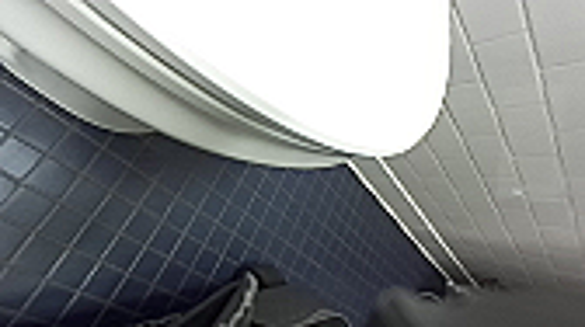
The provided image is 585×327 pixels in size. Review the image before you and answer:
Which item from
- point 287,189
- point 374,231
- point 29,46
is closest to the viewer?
point 29,46

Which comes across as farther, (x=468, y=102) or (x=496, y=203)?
(x=496, y=203)

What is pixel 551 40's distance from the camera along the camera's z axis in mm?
463

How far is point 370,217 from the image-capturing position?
114.6 cm

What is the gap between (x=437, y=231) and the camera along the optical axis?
1.222 metres

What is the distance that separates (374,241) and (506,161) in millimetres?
547

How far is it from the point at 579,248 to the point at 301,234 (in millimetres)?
795

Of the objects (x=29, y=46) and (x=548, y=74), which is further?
(x=548, y=74)

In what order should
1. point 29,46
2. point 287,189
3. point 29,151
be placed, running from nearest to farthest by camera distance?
point 29,46
point 29,151
point 287,189

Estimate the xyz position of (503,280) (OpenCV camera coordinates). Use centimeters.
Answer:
(92.2, 46.5, 133.2)

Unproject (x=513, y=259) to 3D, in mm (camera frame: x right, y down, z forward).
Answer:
(815, 316, 1123)

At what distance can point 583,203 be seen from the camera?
2.384ft

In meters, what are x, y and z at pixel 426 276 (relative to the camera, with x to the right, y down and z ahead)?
(0.644, 0.488, 1.451)

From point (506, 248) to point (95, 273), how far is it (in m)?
1.224

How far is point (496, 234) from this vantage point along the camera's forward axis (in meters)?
1.034

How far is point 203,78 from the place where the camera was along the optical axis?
141 mm

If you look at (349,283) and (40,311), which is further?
(349,283)

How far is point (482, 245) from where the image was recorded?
1.146 meters

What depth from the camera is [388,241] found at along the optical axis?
48.29 inches

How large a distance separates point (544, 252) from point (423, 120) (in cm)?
104.2

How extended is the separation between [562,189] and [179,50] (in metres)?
0.902

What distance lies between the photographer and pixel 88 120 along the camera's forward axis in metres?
0.511

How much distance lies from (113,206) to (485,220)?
1.041 metres
